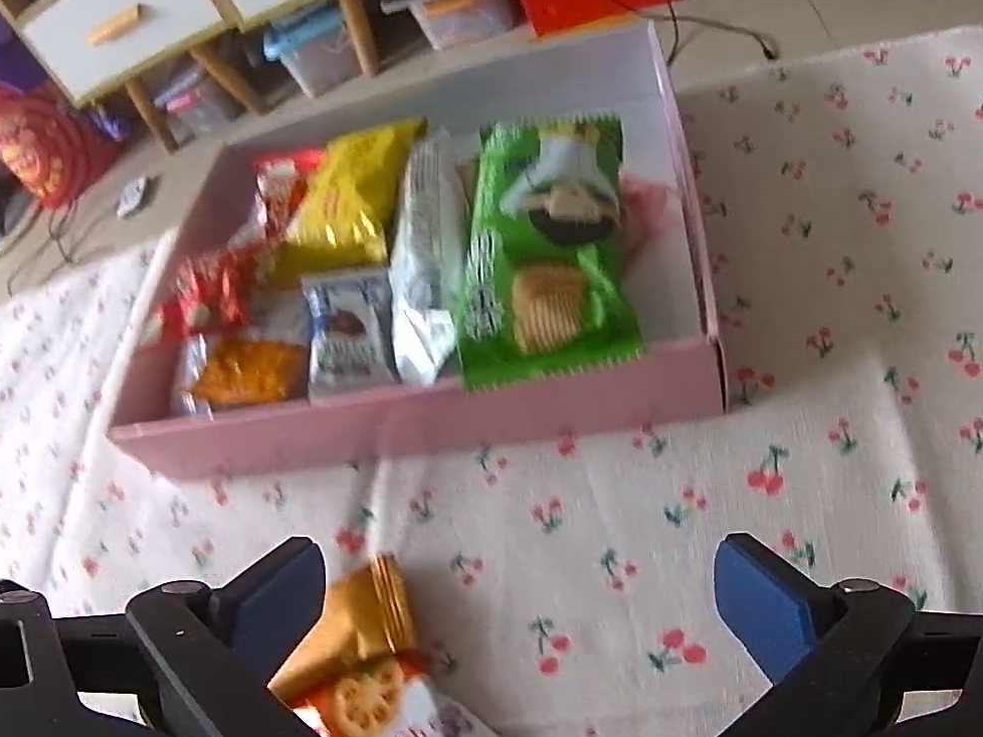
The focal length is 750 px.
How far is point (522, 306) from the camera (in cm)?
23.1
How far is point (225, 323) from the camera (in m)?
0.289
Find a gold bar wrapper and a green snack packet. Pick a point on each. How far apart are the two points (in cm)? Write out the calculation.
Gold bar wrapper: pixel (365, 623), depth ≈ 23.7 cm
Green snack packet: pixel (544, 306), depth ≈ 23.1 cm
Gap across the image ≈ 12.0 cm
Depth gap = 23.7 − 23.1 = 0.6 cm
Distance = √(gap across the image² + depth gap²) = √(12.0² + 0.6²) = 12.0 cm
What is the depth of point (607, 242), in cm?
24.1
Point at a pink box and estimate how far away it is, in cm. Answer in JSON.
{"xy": [610, 69], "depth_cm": 35.7}
